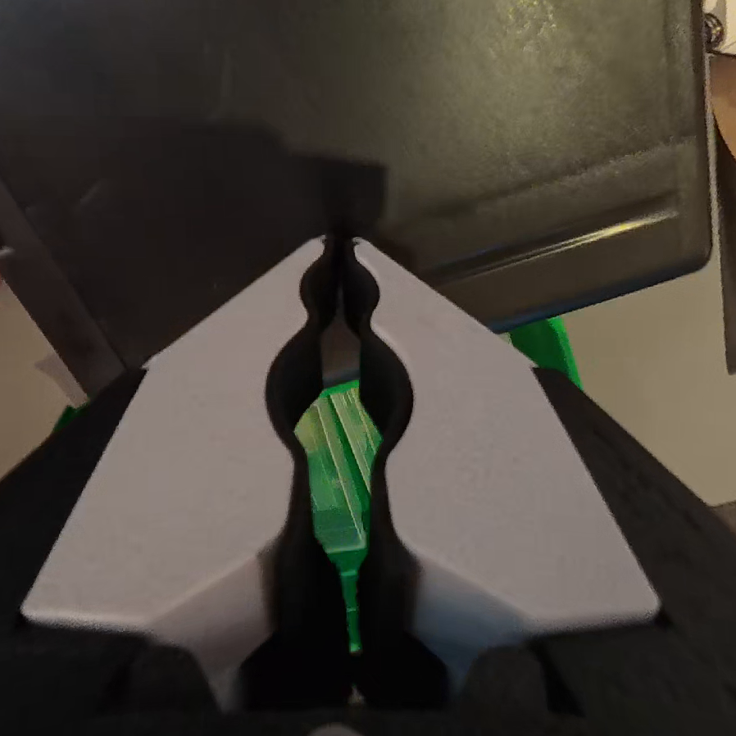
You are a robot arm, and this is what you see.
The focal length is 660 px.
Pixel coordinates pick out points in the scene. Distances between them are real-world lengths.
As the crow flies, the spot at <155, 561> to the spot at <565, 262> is 12.1 centimeters.
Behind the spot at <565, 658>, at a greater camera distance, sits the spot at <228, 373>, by 3.1 centimeters.
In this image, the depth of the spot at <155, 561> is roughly 7.0 centimeters.
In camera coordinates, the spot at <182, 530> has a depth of 7.4 centimeters.
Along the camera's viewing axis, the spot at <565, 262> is 15.8 centimeters out.
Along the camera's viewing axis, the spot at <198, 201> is 14.2 centimeters out.
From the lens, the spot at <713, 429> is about 49.5 centimeters away.
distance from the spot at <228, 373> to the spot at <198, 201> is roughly 6.3 centimeters
